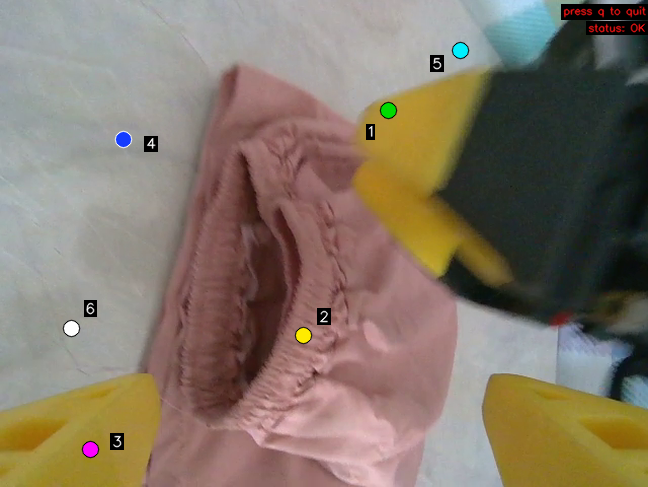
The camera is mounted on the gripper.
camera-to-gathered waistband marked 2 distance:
20.2 cm
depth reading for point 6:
19.5 cm
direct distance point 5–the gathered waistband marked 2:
45.4 cm
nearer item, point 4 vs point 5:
Point 4
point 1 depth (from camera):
11.5 cm
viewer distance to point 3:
6.7 cm
